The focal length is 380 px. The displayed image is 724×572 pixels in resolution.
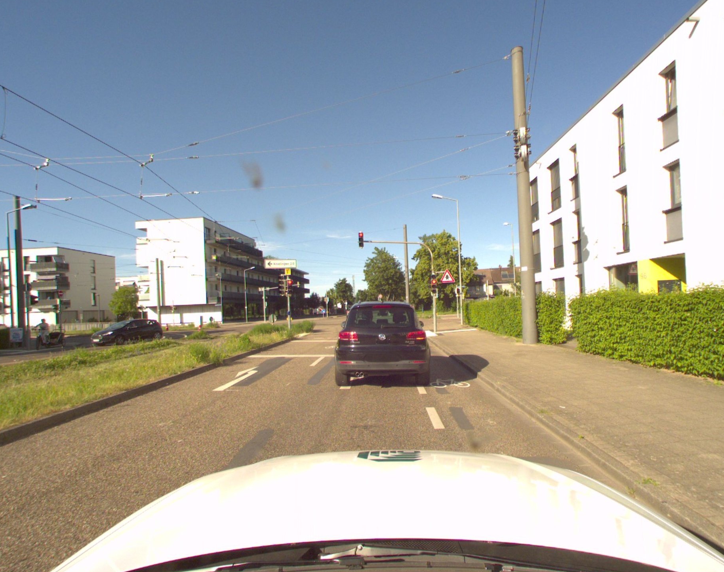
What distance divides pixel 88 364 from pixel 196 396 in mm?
8142

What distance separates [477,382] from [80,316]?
74.4 m

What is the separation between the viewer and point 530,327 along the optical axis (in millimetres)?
12483

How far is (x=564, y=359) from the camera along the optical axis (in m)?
8.79

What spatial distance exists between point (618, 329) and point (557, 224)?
12.1 metres

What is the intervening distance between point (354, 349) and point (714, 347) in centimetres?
589

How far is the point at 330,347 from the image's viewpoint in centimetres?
1494

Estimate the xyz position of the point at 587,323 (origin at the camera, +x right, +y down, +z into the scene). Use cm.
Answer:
(584, 95, 953)

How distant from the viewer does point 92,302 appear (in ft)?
233

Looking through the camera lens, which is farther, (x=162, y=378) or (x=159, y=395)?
(x=162, y=378)

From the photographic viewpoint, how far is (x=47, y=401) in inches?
246

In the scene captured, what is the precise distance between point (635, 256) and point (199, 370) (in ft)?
46.3

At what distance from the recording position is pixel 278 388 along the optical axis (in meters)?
7.36

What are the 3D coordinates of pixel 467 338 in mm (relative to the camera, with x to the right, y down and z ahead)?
(4432, 2189, 15679)

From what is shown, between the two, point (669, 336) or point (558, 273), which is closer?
point (669, 336)

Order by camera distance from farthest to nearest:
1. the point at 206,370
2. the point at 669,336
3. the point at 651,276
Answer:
the point at 651,276 → the point at 206,370 → the point at 669,336

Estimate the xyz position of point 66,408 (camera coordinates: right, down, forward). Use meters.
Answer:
(-4.32, 1.79, 5.84)

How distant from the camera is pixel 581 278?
1675 centimetres

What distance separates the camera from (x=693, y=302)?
614 cm

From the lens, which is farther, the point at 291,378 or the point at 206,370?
the point at 206,370

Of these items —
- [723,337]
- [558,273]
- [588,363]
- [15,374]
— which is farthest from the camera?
[558,273]

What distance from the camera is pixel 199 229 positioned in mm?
60851

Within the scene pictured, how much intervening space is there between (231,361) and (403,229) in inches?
1771
